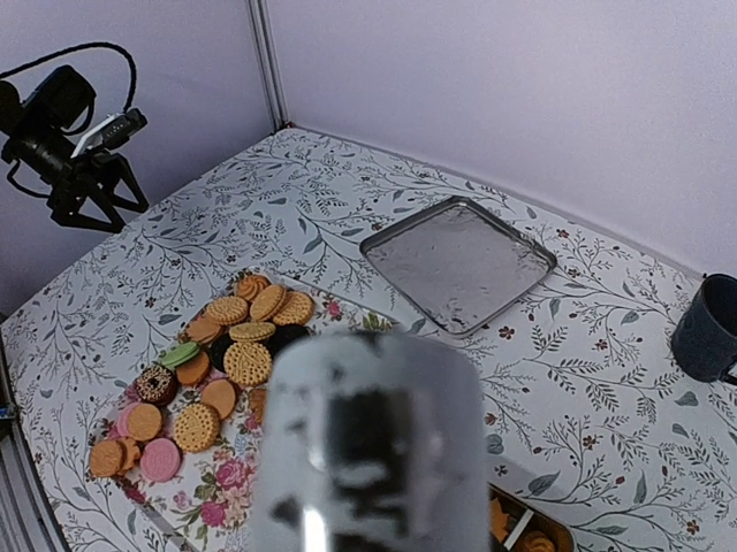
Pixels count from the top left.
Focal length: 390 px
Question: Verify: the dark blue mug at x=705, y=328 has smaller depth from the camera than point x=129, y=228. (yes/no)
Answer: Yes.

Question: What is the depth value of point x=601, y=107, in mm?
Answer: About 410mm.

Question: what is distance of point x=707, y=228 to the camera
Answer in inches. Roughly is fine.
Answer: About 15in.

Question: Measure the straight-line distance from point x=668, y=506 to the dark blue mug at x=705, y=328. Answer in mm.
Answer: About 169mm.

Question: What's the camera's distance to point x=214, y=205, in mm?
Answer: About 609mm.

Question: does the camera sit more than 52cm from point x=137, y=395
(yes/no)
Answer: No.

